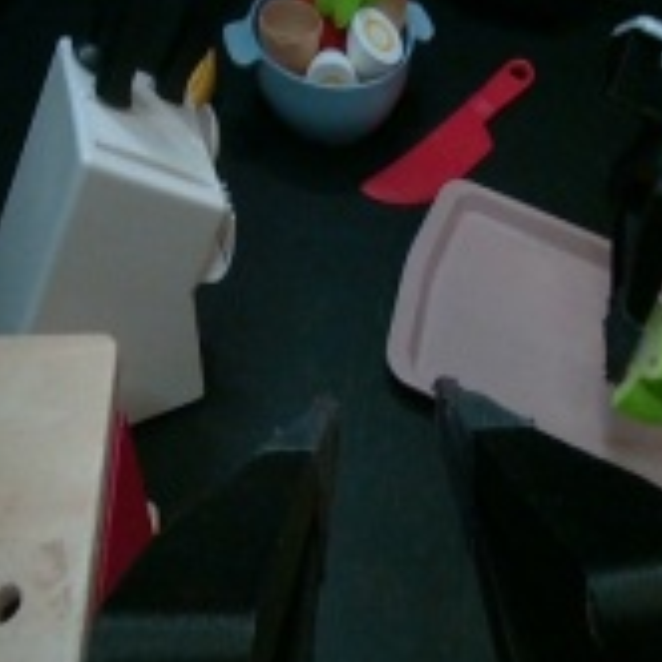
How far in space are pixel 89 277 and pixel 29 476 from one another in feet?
0.257

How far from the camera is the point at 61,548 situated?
7.09 inches

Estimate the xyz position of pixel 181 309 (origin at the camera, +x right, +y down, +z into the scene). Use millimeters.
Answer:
(-66, -7, 283)

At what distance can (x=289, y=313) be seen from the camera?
1.182 feet

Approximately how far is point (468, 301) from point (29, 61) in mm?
334

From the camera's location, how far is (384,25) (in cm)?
39.7

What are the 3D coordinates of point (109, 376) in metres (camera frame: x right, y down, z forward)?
(-0.072, 0.011, 0.209)

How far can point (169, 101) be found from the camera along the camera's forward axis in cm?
27.8

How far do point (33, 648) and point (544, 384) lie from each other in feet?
0.880

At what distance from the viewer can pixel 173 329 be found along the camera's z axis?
0.944 ft

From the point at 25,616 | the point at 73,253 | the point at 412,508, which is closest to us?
the point at 25,616

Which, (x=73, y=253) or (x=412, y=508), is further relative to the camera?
(x=412, y=508)

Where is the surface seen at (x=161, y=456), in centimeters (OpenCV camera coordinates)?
(-8.3, 4.6, 31.4)

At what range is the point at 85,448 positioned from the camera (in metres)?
0.195

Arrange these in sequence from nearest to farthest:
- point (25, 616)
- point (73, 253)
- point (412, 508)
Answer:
point (25, 616) → point (73, 253) → point (412, 508)

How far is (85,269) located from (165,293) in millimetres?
35

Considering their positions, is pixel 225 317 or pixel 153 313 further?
pixel 225 317

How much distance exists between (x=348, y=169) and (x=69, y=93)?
0.213 meters

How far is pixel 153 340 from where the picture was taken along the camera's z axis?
28.6 centimetres

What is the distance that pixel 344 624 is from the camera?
10.99 inches

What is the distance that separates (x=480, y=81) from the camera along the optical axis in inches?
18.82

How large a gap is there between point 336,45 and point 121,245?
8.28 inches
